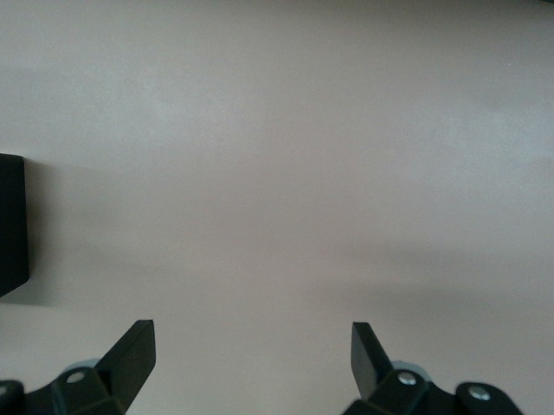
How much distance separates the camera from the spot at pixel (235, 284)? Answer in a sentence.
I'd say 573 millimeters.
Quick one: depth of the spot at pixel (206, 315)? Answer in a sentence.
I'd estimate 583 millimeters.
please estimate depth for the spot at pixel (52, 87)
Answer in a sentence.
It's roughly 539 millimeters from the lens.
